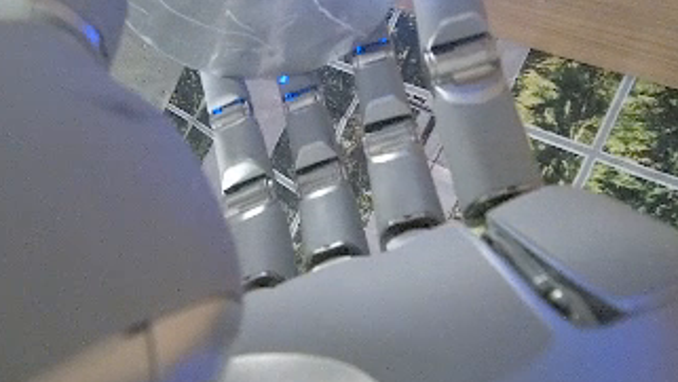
Operator: Does the spot at [584, 340] appear deeper in the image than the spot at [529, 108]? Return a boolean.
Robot: false
Operator: Does the spot at [577, 55] appear deeper in the image than the spot at [176, 93]? Return a boolean.
Robot: false
Operator: 26 centimetres: is the spot at [628, 74] farther than that from the camera? Return a boolean.
Robot: true
Operator: The spot at [533, 131] is how far from the camera? No need to be exact. Say it as you would aloud.
Robot: fifty-six centimetres
Operator: Distance of the spot at [641, 110] from the lens? No need to be exact. Say it as you would aloud.
Robot: fifty-one centimetres
